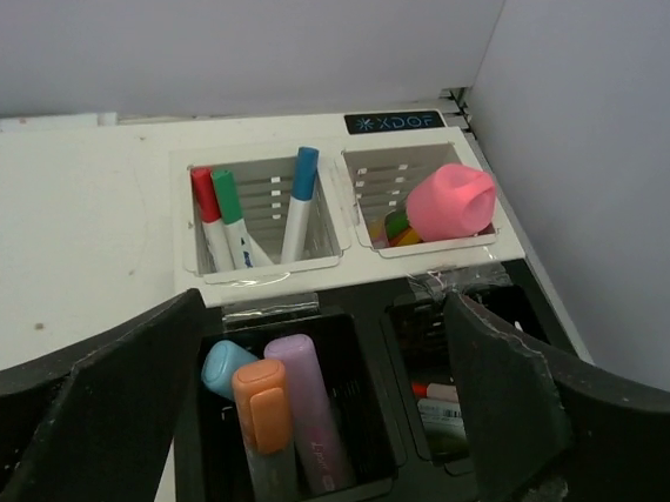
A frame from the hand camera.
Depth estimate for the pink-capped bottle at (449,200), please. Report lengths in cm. 24.2 centimeters
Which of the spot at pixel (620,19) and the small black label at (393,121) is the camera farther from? the small black label at (393,121)
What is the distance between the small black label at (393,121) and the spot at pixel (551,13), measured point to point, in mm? 180 millimeters
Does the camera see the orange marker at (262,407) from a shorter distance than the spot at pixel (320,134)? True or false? true
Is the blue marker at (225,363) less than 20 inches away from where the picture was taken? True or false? true
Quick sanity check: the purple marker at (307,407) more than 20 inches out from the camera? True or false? false
